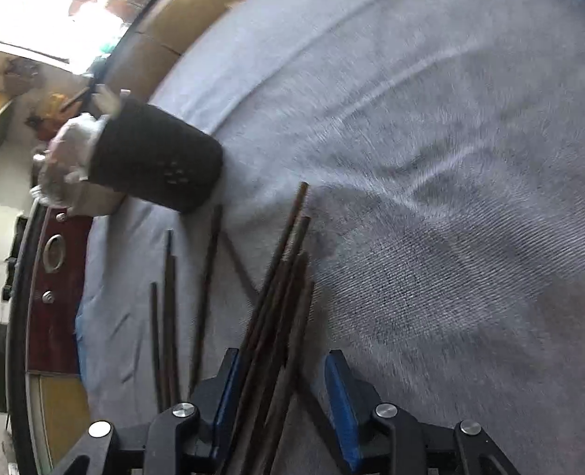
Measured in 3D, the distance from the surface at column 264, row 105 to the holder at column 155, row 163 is 9.7 cm.
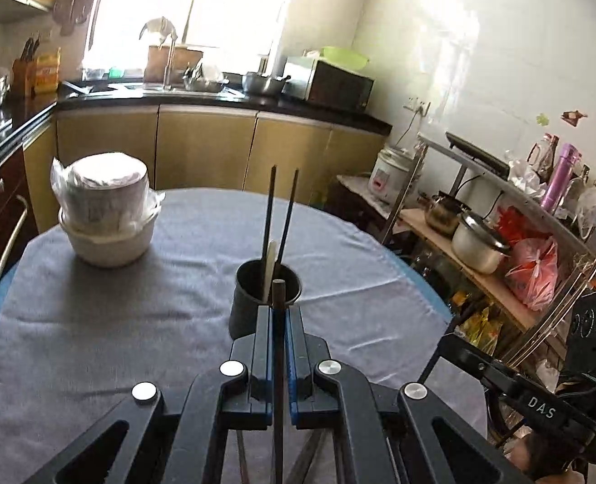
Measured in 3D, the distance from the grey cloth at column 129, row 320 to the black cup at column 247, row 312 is 17.5 cm.
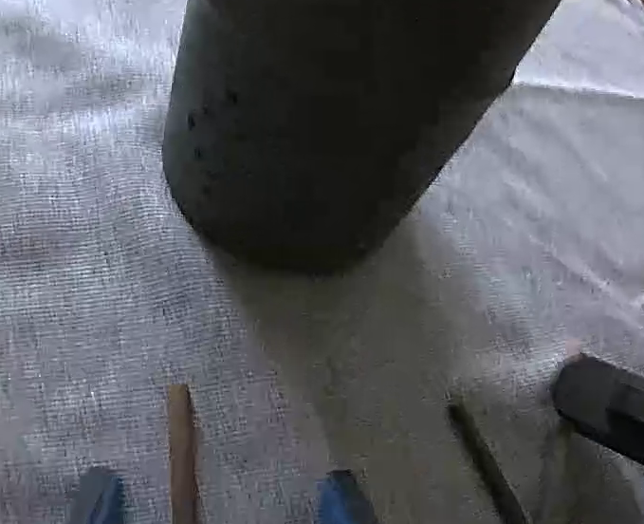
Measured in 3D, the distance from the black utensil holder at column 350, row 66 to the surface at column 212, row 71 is 3.2 cm.
